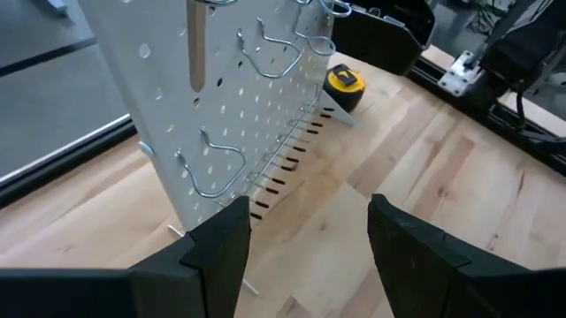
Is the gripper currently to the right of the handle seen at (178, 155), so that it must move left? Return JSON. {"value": true}
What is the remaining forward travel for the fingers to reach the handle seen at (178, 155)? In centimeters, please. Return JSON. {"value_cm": 10.2}
